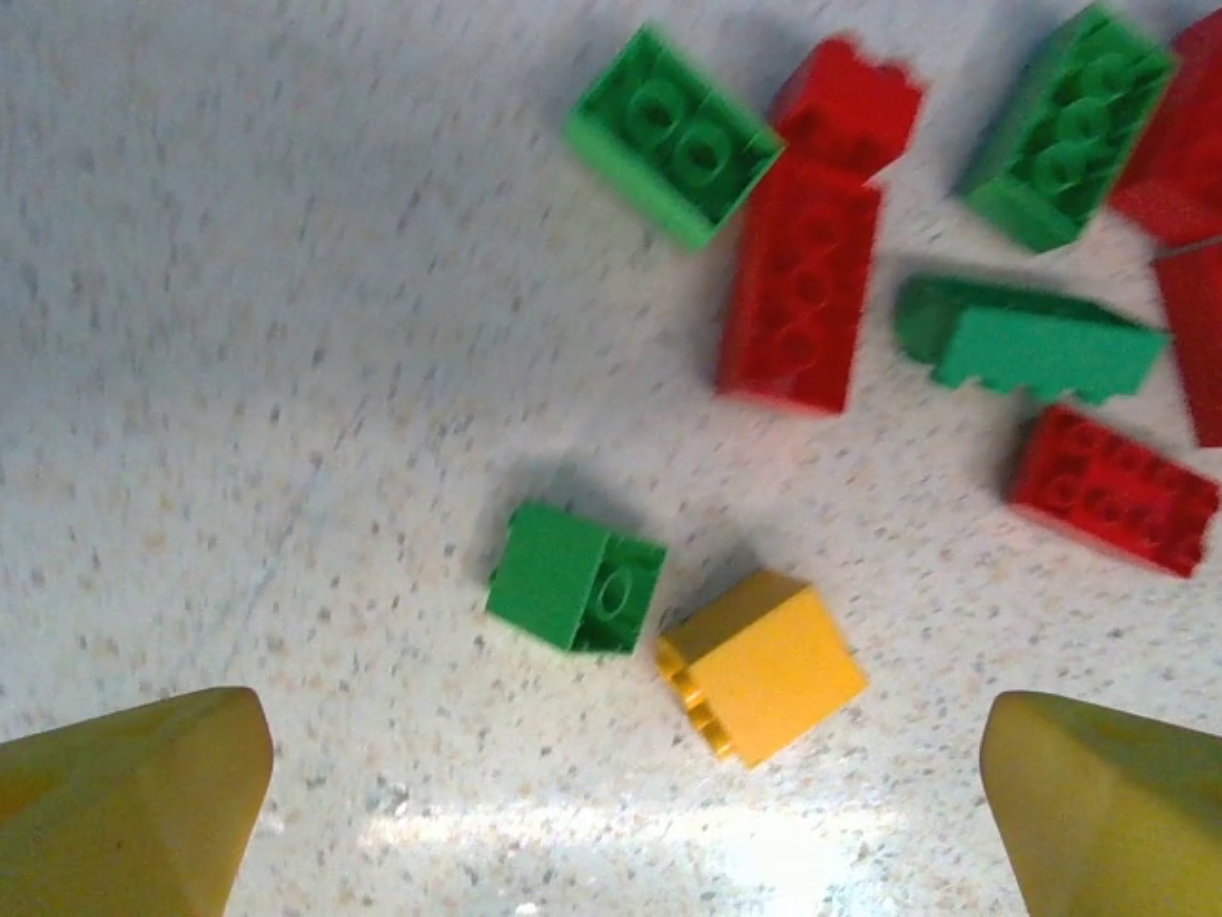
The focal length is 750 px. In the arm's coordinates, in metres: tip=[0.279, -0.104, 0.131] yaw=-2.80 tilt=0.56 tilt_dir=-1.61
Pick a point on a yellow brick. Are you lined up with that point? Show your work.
Yellow brick: pixel (760, 665)
Spot straight below the gripper: (542, 616)
Gap right in the picture ≈ 0.054 m
Gap up in the picture ≈ -0.014 m
Picture right, in the arm's axes = (cos(yaw), sin(yaw)) = (cos(-2.80), sin(-2.80)) = (-0.942, -0.335)
Picture up, in the arm's axes = (-sin(yaw), cos(yaw)) = (0.335, -0.942)
Move = gap right * picture right + gap up * picture up = 0.054 * (-0.942, -0.335) + (-0.014) * (0.335, -0.942) = (-0.056, -0.005) m
Target = tip + move = (0.279, -0.104) + (-0.056, -0.005) = (0.223, -0.109) m
Length of the move = sqrt((-0.056)^2 + (-0.005)^2) = 0.056 m
Lined up (within 0.02 m)? 0.056 >= 0.02, so no
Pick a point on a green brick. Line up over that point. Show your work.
Green brick: pixel (573, 577)
Spot straight below the gripper: (542, 616)
Gap right in the picture ≈ 0.007 m
Gap up in the picture ≈ 0.009 m
Picture right, in the arm's axes = (cos(yaw), sin(yaw)) = (cos(-2.80), sin(-2.80)) = (-0.942, -0.335)
Picture up, in the arm's axes = (-sin(yaw), cos(yaw)) = (0.335, -0.942)
Move = gap right * picture right + gap up * picture up = 0.007 * (-0.942, -0.335) + 0.009 * (0.335, -0.942) = (-0.004, -0.011) m
Target = tip + move = (0.279, -0.104) + (-0.004, -0.011) = (0.275, -0.115) m
Length of the move = sqrt((-0.004)^2 + (-0.011)^2) = 0.012 m
Lined up before the move (within 0.02 m)? 0.012 < 0.02, so yes
